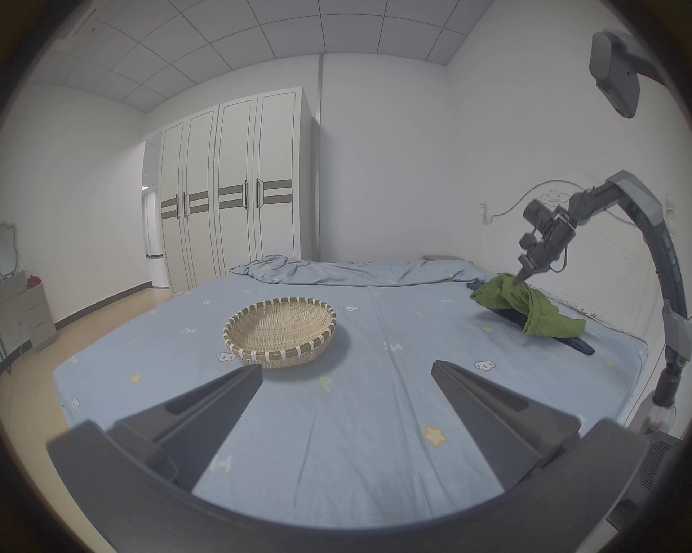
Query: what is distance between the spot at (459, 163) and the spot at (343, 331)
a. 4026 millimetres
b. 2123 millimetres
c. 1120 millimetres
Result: b
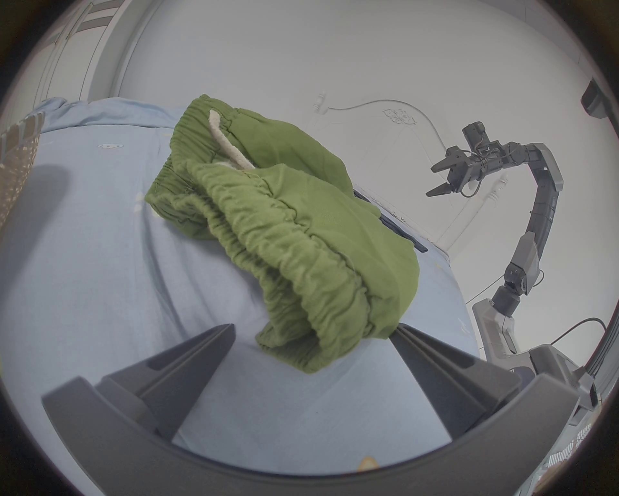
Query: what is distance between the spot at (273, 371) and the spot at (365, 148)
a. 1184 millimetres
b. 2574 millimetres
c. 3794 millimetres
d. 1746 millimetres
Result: a
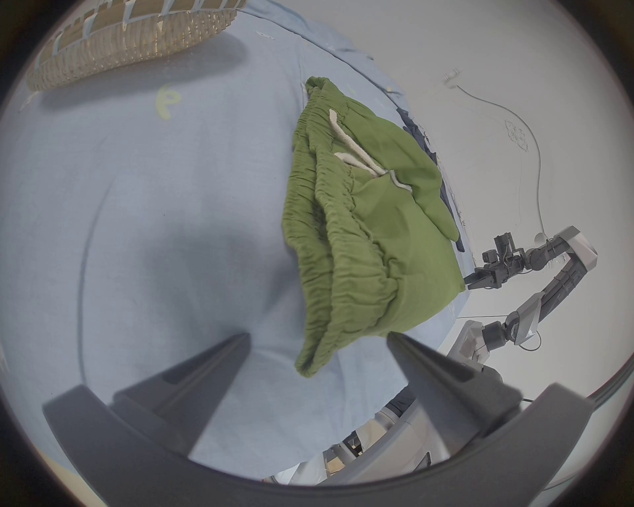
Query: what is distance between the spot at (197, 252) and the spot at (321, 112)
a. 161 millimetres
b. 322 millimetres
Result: a
